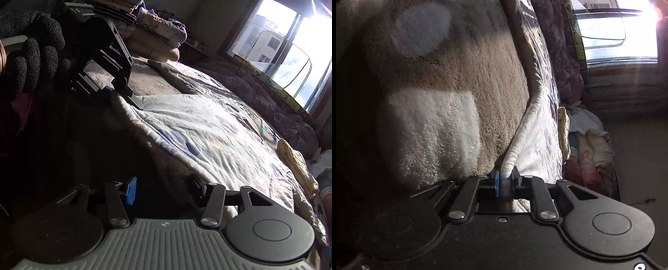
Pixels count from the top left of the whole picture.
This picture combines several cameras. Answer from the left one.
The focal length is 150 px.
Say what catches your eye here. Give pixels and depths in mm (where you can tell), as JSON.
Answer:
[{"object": "folded yellow cloth", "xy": [297, 164]}, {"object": "bright window", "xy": [291, 48]}, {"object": "black glove", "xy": [31, 54]}, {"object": "purple quilt", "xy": [270, 97], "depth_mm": 1392}]

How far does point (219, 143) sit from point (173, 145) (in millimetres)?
84

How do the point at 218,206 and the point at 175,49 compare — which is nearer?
the point at 218,206

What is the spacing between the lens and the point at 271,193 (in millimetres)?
186

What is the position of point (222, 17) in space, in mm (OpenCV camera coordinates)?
(841, -1763, 1571)

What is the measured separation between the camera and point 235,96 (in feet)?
4.03

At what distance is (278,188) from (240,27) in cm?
220.5

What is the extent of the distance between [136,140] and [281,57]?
213.7 centimetres

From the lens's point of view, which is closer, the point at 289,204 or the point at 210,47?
the point at 289,204

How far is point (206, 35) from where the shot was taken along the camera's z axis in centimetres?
180.5

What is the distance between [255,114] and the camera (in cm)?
99.9

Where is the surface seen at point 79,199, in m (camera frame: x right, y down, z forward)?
(-0.043, 0.030, 0.067)

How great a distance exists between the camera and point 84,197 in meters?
0.07

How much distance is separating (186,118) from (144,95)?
0.08 meters

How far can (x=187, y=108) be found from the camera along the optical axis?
0.26 meters

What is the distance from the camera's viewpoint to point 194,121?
0.23 m

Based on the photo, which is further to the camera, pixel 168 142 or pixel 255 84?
pixel 255 84

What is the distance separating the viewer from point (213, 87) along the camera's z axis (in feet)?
2.83
